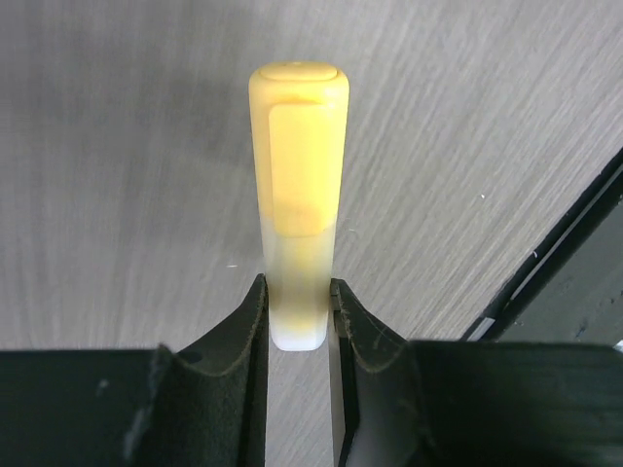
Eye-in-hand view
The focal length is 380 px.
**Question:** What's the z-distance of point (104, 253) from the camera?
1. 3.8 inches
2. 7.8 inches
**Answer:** 2

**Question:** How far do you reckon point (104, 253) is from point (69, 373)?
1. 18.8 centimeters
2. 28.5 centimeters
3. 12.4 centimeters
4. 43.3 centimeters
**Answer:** 1

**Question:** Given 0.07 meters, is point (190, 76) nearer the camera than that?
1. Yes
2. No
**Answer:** 2

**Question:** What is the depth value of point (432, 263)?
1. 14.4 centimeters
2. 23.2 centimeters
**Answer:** 2

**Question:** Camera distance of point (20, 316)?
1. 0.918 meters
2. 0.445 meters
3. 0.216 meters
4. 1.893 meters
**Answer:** 3

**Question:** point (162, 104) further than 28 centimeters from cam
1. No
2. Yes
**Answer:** 1

